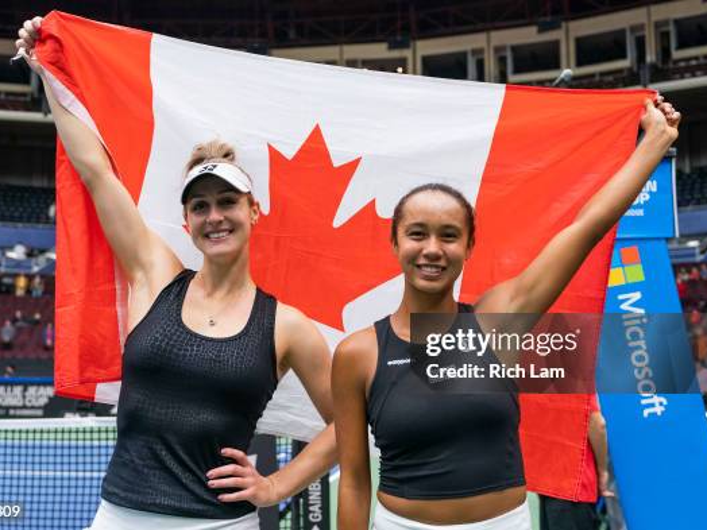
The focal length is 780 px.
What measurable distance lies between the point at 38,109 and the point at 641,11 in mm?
24920

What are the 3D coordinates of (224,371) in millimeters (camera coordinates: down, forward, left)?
(310, 2254, 375)

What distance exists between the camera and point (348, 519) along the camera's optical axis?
7.33 feet

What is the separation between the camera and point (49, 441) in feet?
35.2

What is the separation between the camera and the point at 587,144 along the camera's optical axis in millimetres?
3452

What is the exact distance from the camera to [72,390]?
10.4ft

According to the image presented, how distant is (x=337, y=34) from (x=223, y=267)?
34502mm

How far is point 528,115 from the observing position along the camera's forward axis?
3.59 m

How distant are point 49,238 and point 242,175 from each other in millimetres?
29995

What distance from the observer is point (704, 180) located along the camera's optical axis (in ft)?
96.4

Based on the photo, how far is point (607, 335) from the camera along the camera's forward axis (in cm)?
386

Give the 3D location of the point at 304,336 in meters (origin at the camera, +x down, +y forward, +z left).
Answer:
(0.23, 2.45, 0.16)

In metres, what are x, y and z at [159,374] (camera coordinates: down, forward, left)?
(0.32, 2.27, 0.57)

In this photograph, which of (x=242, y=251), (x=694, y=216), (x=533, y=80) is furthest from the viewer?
(x=533, y=80)

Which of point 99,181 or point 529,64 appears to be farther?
point 529,64

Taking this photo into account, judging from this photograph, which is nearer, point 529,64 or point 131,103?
point 131,103

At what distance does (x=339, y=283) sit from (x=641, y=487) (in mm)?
2006

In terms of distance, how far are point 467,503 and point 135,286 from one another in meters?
1.34

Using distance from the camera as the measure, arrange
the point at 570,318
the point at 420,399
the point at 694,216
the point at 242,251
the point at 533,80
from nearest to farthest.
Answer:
the point at 420,399, the point at 242,251, the point at 570,318, the point at 694,216, the point at 533,80

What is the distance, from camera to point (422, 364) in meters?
2.14

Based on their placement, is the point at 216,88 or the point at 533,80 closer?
the point at 216,88

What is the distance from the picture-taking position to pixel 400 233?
2224 mm

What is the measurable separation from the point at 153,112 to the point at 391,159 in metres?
1.13
